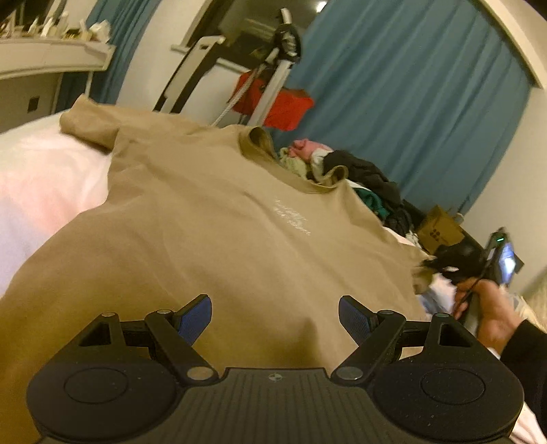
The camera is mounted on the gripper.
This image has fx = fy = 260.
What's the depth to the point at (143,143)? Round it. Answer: roughly 26 cm
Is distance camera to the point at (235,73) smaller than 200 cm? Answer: yep
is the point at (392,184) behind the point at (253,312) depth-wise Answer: yep
